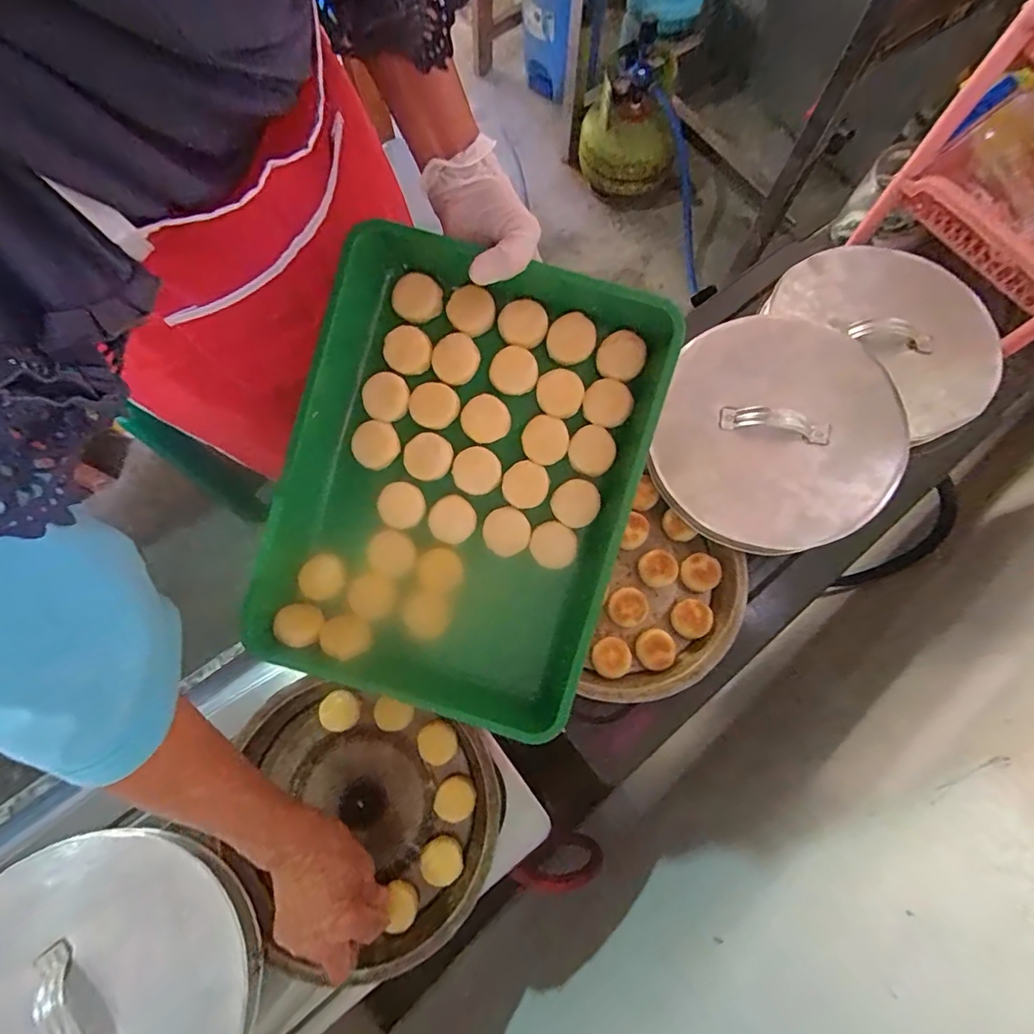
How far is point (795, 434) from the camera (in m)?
0.516
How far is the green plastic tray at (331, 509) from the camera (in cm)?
42.3
